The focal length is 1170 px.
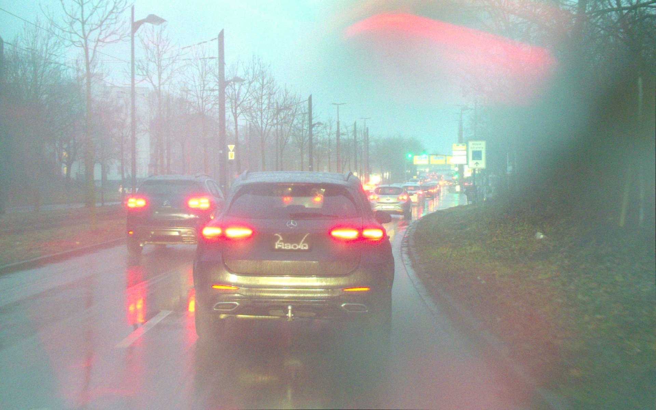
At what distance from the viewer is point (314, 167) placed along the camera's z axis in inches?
395

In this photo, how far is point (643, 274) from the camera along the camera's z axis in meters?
13.0

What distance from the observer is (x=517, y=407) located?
8137mm

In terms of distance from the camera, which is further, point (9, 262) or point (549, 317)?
point (9, 262)

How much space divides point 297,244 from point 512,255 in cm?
1106

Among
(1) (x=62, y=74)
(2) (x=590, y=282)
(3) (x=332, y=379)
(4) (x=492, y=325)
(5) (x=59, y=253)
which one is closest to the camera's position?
(3) (x=332, y=379)

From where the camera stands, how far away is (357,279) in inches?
394

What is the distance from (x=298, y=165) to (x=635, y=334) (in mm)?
3137

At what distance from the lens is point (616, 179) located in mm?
26129

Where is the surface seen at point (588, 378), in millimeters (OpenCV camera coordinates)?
(1801, 1214, 8039)

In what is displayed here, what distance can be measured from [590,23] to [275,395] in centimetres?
1722

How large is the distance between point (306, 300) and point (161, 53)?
3088 cm

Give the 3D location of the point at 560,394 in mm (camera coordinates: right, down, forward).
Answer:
(1566, 1284, 7816)

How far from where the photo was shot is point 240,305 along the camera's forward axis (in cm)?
998

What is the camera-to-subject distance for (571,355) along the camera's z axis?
9110mm

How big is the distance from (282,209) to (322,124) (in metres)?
0.80

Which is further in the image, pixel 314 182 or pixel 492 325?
pixel 492 325

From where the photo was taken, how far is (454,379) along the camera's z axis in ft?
32.3

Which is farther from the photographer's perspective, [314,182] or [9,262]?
[9,262]

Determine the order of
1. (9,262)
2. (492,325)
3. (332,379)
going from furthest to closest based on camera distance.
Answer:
(9,262)
(492,325)
(332,379)

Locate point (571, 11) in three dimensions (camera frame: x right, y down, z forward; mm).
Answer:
(5125, -3924, 24453)

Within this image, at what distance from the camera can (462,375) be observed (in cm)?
987

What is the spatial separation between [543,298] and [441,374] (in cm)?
402
